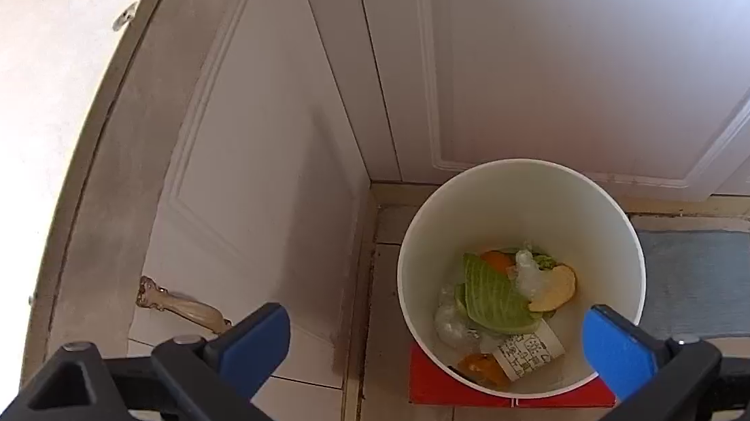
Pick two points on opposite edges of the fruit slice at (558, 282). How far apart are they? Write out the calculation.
True size ~ 6.8 cm
Edge pixels: (546, 311), (566, 265)
Apparent size = sqrt((566 - 546)**2 + (311 - 265)**2) = 50 px
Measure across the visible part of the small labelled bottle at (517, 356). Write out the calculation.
True size ~ 12.7 cm
Edge pixels: (470, 379), (557, 338)
Apparent size = sqrt((557 - 470)**2 + (379 - 338)**2) = 96 px
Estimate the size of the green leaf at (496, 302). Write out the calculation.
True size ~ 11.3 cm
Edge pixels: (465, 281), (533, 328)
Apparent size = sqrt((533 - 465)**2 + (328 - 281)**2) = 83 px
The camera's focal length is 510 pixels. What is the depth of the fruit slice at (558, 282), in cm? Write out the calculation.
Distance from the camera = focal length * true size / apparent size = 510 * 6.8 / 50 = 69.4 cm
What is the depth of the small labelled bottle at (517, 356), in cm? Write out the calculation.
Distance from the camera = focal length * true size / apparent size = 510 * 12.7 / 96 = 67.5 cm
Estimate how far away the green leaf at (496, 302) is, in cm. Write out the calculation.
Distance from the camera = focal length * true size / apparent size = 510 * 11.3 / 83 = 69.4 cm
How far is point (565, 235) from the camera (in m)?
0.620
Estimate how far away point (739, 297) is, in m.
0.909
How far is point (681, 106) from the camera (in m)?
0.625
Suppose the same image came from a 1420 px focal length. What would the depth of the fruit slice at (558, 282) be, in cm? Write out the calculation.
Distance from the camera = focal length * true size / apparent size = 1420 * 6.8 / 50 = 193.1 cm
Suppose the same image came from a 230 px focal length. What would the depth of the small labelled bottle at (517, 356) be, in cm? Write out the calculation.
Distance from the camera = focal length * true size / apparent size = 230 * 12.7 / 96 = 30.4 cm
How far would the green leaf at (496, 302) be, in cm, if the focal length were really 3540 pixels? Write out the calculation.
Distance from the camera = focal length * true size / apparent size = 3540 * 11.3 / 83 = 482.0 cm
